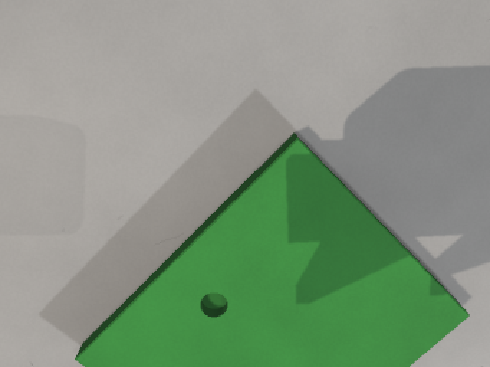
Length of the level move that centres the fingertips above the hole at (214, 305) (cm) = 2 cm
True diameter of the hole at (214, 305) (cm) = 1 cm
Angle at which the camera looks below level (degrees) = 76 deg
